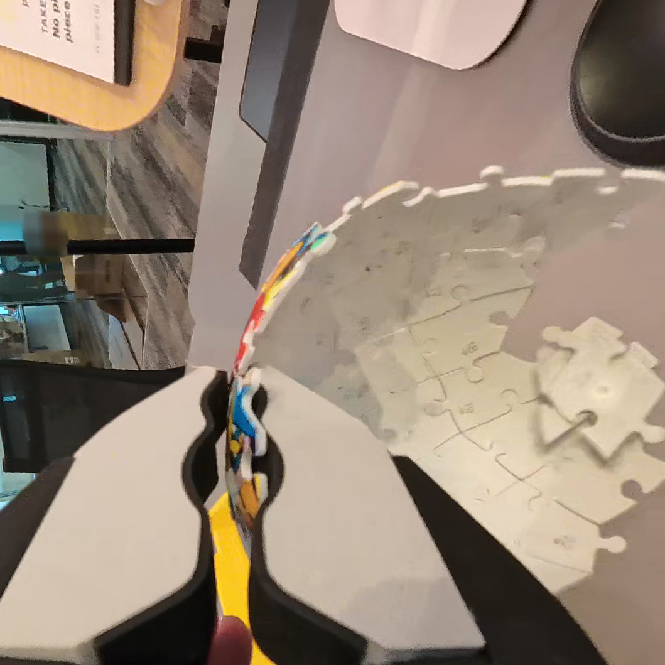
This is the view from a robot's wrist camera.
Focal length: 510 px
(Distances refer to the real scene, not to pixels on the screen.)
Q: The spot at pixel (200,464) is how far from the spot at pixel (653,49)? Reply in plain English.
A: They're about 9.2 inches apart.
Q: The spot at pixel (436,360) is how far from the spot at pixel (248,520)? Reply in plain English.
A: They're about 4.2 inches apart.
Q: The spot at pixel (474,346) is how far from the spot at pixel (71,637)? Reply in plain English.
A: They're about 6.6 inches apart.
Q: Would you say the spot at pixel (485,24) sits under 20 inches away from the camera? Answer yes or no.
A: Yes
